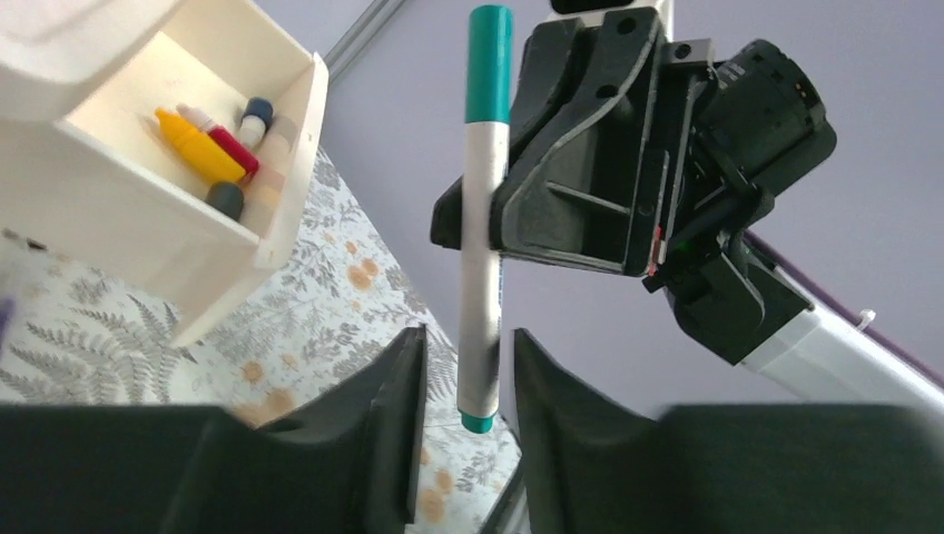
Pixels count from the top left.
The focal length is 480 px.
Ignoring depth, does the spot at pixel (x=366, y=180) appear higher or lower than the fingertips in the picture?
higher
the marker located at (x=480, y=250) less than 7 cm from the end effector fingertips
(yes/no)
yes
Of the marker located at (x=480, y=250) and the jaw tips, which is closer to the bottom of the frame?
the jaw tips
